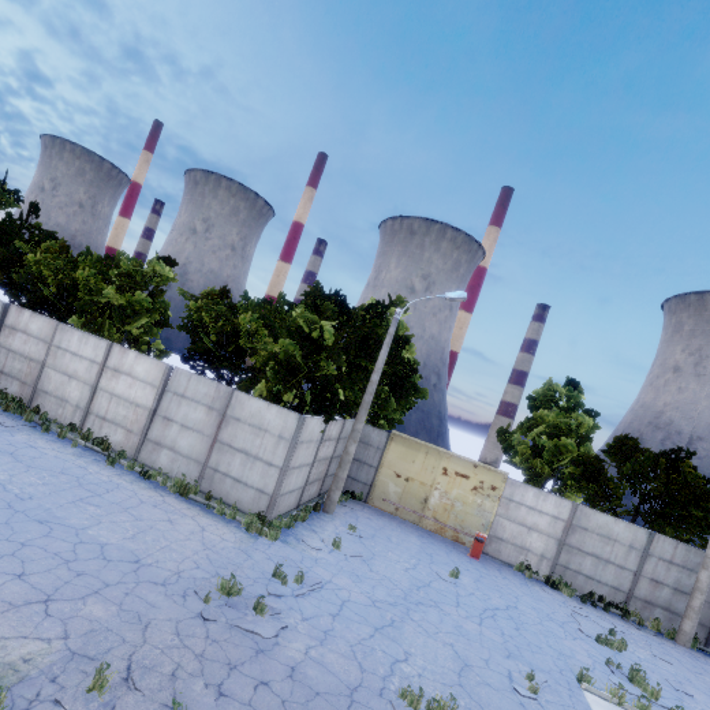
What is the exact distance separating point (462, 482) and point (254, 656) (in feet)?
50.2

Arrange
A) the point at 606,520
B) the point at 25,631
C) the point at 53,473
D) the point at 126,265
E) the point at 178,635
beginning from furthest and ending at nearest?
the point at 606,520 → the point at 126,265 → the point at 53,473 → the point at 178,635 → the point at 25,631

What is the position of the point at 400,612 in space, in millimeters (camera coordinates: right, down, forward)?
(1164, 6799, 11241)

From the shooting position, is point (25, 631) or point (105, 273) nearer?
point (25, 631)

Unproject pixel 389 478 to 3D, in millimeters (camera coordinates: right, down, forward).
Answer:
(1659, 6264, 21732)

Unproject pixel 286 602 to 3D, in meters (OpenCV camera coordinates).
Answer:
(-1.59, 5.66, 9.55)

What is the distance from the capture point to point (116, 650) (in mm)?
6290

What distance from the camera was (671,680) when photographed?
1344 cm

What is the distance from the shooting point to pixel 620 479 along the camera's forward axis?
77.4 ft

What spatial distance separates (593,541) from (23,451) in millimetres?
22230

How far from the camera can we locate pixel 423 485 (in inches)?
842

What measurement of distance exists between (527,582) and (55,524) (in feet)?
58.0

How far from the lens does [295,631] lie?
28.2 ft

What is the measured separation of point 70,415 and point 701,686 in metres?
23.4

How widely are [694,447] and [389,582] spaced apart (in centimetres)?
8489

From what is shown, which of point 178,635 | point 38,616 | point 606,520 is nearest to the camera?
point 38,616

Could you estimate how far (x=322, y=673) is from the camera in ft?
25.0

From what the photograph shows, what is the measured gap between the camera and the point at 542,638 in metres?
13.1

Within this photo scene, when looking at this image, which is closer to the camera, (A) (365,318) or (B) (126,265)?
(B) (126,265)

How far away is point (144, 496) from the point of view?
1245cm

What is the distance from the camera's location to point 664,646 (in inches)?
654

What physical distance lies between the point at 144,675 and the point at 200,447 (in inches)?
370

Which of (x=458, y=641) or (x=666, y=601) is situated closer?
(x=458, y=641)
